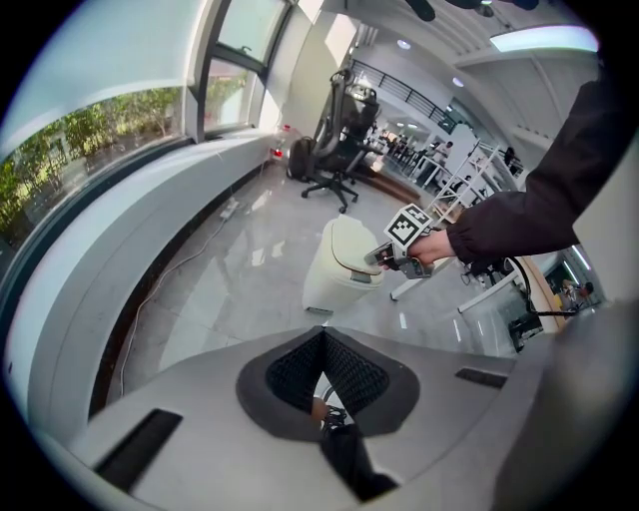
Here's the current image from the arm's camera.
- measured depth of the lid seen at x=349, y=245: 49.0 centimeters
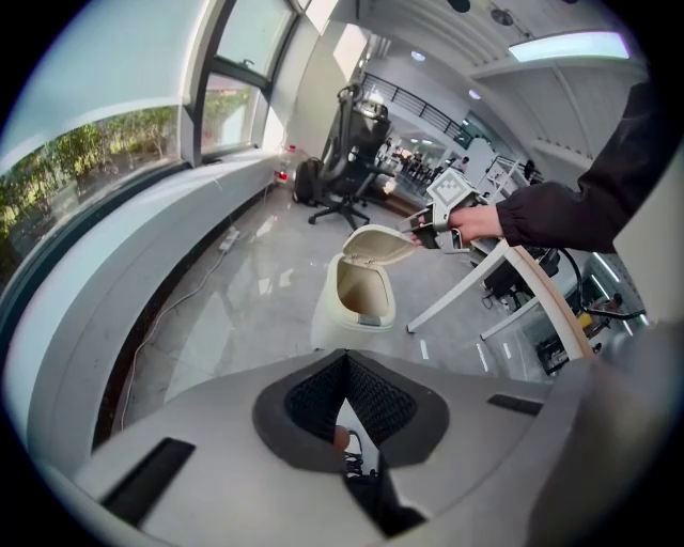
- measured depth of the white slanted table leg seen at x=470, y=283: 61.6 centimeters
